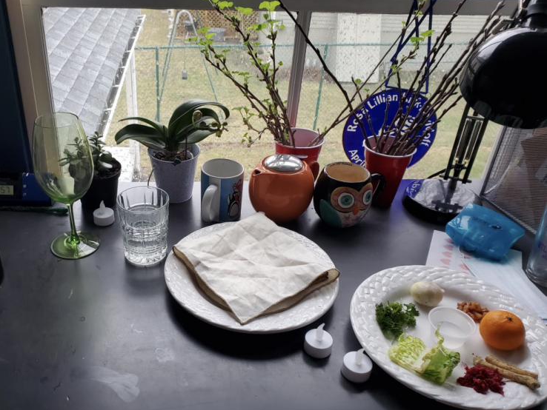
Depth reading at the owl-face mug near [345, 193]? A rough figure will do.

1109 millimetres.

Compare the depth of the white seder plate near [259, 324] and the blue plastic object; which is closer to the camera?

The white seder plate.

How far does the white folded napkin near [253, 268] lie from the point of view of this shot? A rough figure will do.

994 millimetres.

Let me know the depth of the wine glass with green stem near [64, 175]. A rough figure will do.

1012 millimetres.

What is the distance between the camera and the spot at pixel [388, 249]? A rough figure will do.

1110 millimetres.

